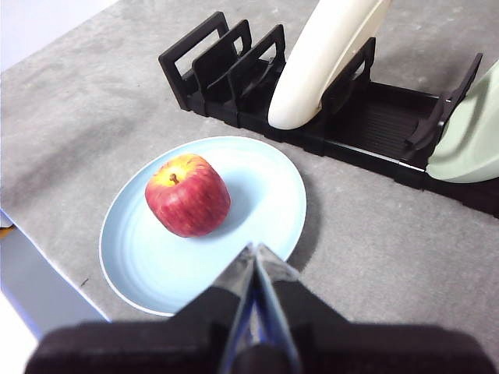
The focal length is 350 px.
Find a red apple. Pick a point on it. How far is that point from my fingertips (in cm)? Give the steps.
Where the fingertips would meet: pixel (255, 253), depth ≈ 13.4 cm
Red apple: pixel (186, 195), depth ≈ 29.2 cm
Forward = object depth - fingertip depth = 29.2 - 13.4 = 15.8 cm
Right of the fingertips ≈ -5.7 cm
Down from the fingertips ≈ -1.8 cm
Distance = √(forward² + right² + down²) = √(15.8² + (-5.7)² + (-1.8)²) = 16.9 cm
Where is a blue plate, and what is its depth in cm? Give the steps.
Pixel: (257, 195)
Opposite edges: (100, 266), (297, 171)
Span in pixels = √((297 - 100)² + (266 - 171)²) = 219 px
Actual span ≈ 20.1 cm
Depth = focal length · actual span / span in pixels = 350 · 20.1 / 219 = 32.1 cm
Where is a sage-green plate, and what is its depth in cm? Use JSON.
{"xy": [471, 132], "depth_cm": 33.7}
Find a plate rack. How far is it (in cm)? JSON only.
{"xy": [233, 71], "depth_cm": 38.6}
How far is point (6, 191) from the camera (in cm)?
45.2
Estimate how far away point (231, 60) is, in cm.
47.5
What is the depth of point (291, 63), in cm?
25.9
